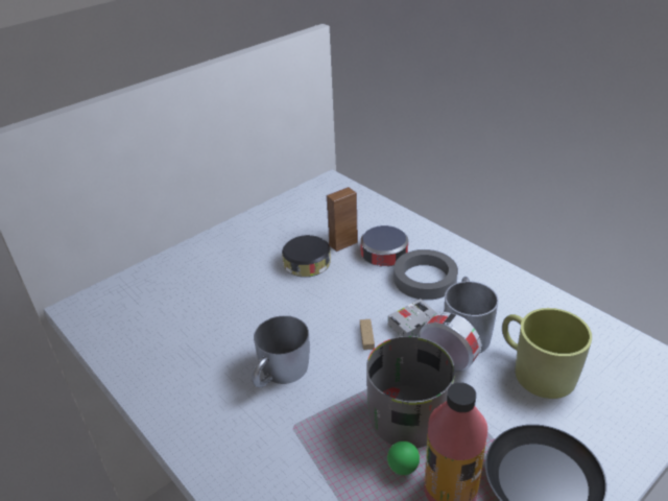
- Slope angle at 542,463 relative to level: 0°
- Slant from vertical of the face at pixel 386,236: 90°
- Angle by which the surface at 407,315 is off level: 0°
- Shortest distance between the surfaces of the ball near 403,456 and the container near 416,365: 0.007 m
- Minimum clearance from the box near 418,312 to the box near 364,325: 0.026 m
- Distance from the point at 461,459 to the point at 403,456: 0.102 m
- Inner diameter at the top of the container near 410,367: 0.108 m
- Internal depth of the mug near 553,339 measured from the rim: 0.084 m
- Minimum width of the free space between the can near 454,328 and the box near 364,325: 0.069 m
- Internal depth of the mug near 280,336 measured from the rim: 0.062 m
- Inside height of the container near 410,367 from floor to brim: 0.093 m
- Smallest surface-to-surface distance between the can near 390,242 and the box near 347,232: 0.015 m
